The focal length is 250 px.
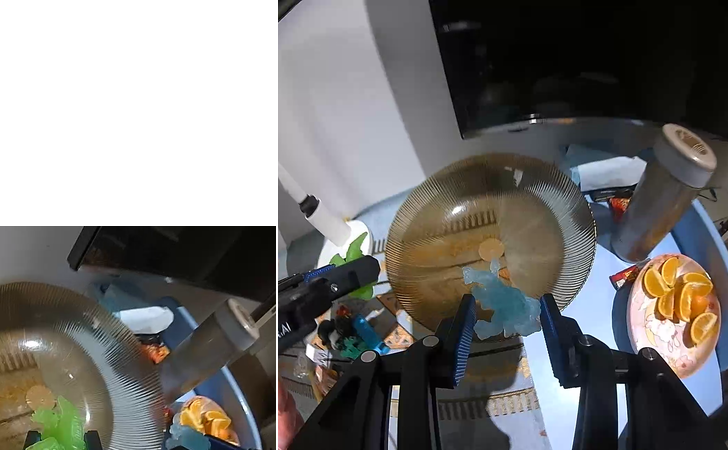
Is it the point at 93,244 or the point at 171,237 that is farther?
the point at 171,237

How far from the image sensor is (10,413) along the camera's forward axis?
24.8 cm

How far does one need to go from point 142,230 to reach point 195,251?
11.0cm

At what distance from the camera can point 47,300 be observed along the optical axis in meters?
0.32

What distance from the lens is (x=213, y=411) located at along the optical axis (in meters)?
0.45

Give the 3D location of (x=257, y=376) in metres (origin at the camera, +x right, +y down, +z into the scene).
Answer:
(1.646, 0.429, 3.121)

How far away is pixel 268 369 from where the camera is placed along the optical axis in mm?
3334

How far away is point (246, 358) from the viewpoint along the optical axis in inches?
124.09

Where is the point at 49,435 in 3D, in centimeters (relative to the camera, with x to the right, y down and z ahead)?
(-3.8, 4.4, 10.3)

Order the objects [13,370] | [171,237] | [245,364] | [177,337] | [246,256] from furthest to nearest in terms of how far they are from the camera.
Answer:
[245,364]
[177,337]
[246,256]
[13,370]
[171,237]

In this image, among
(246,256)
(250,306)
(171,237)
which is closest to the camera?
(171,237)

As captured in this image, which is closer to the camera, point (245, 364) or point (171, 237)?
point (171, 237)

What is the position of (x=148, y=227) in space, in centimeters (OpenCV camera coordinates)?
(1.6, -10.5, 22.6)

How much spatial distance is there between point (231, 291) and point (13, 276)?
1.465ft

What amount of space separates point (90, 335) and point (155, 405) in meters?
0.14

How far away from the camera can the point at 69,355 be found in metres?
0.35

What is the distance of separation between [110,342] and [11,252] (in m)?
0.18

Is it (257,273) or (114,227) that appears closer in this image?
(114,227)

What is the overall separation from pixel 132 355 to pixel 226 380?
0.22m

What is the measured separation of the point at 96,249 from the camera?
0.21m

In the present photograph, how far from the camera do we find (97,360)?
1.242 ft

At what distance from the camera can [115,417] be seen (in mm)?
337

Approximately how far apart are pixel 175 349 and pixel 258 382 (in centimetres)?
308.5
